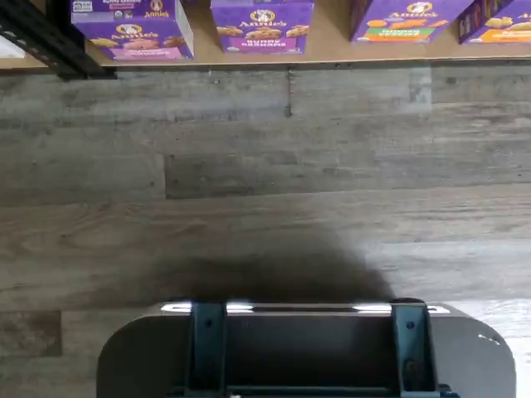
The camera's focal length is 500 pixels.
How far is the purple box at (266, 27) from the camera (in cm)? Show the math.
Physical span ≈ 13.4 cm
Opposite edges: (217, 27), (309, 27)
Apparent span = 309 − 217 = 92 px
Distance from the camera = focal length × physical span / apparent span = 500 × 13.4 / 92 = 72.8 cm
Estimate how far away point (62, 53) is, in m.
0.813
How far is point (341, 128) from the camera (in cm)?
93.6
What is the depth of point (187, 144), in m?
0.933
